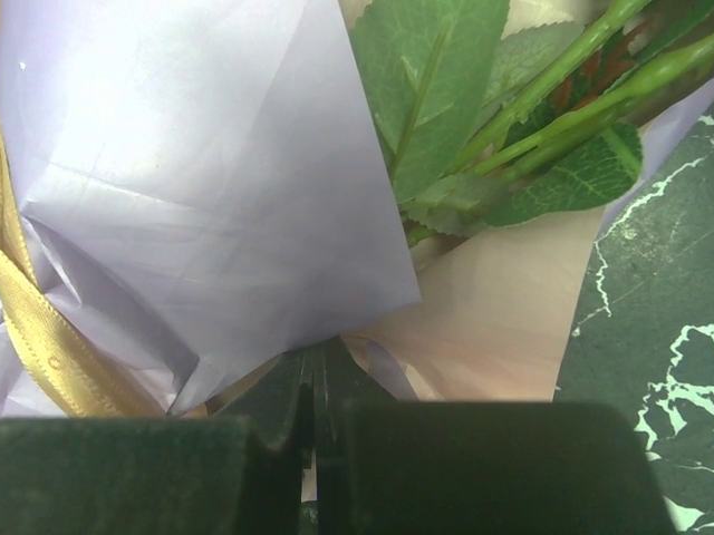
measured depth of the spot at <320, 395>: 8.8 centimeters.
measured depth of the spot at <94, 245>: 10.5 centimeters.
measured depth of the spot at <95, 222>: 10.3 centimeters.
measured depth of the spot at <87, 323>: 11.3 centimeters.
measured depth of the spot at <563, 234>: 12.4 centimeters.
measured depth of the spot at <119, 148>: 9.8 centimeters.
